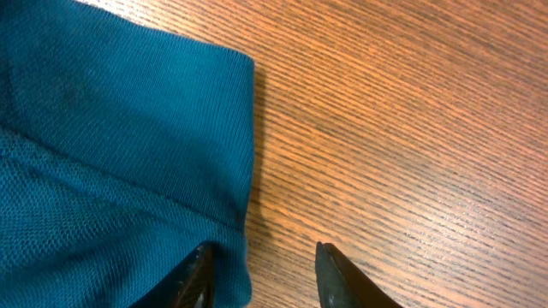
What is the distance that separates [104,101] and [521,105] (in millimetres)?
178

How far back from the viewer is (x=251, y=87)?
115 millimetres

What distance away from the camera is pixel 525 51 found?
119mm

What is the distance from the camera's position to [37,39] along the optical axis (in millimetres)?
111

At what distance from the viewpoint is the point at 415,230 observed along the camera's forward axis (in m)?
0.121

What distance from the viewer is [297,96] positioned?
0.388ft

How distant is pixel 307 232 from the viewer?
12.1cm

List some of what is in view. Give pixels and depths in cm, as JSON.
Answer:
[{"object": "shirt", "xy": [112, 128], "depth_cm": 11.4}]

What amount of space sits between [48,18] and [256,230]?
12.2cm

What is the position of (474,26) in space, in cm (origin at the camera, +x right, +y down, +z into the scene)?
(8.7, -5.4, 11.8)

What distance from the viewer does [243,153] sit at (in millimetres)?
115

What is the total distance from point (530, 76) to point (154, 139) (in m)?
0.163

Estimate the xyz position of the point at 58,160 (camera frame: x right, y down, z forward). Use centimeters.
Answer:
(-8.6, 0.3, 11.1)

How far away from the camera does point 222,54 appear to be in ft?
0.374

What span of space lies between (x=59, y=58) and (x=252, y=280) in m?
0.123
